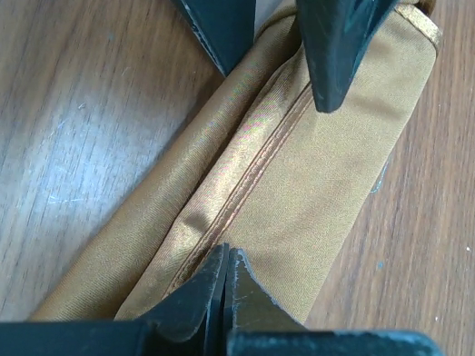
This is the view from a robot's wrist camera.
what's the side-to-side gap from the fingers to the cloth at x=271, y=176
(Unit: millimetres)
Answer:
Best guess: 18mm to the right.
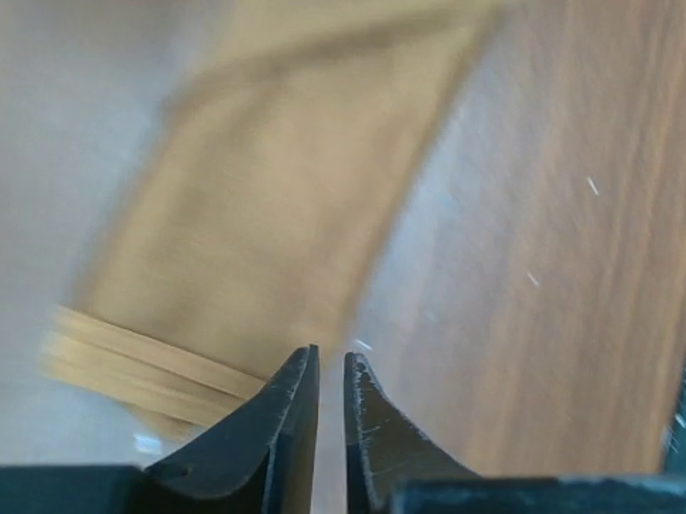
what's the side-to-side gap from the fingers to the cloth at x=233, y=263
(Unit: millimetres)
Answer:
Best guess: 39mm to the left.
